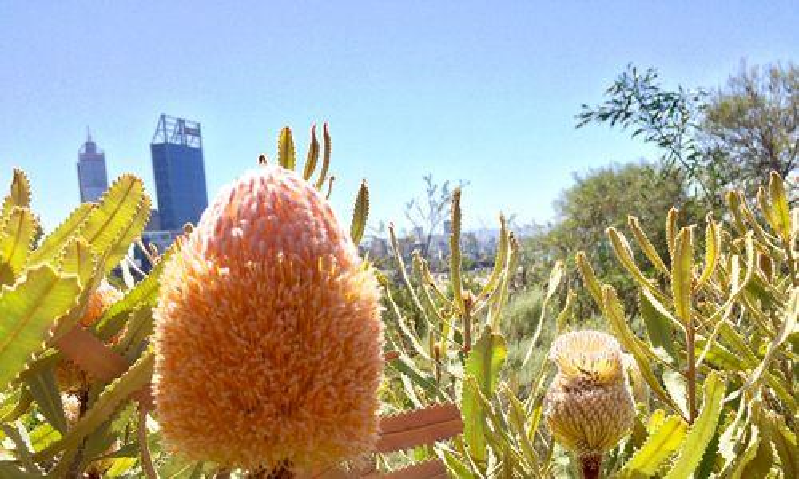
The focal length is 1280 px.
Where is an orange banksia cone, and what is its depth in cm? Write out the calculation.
Location: (269, 332)
Opposite edges: (266, 166), (269, 470)
Size in pixels = √((269 - 266)² + (470 - 166)²) = 304 px
Physical size ≈ 12.5 cm
Distance = focal length × physical size / size in pixels = 1280 × 12.5 / 304 = 52.6 cm
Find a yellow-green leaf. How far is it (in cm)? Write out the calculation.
Location: (104, 406)
Opposite edges: (35, 460), (154, 356)
Size in pixels = √((154 - 35)² + (460 - 356)²) = 158 px
Physical size ≈ 7.2 cm
Distance = focal length × physical size / size in pixels = 1280 × 7.2 / 158 = 58.3 cm
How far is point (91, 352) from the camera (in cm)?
60.3
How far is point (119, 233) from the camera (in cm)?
63.0
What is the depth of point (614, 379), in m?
0.74
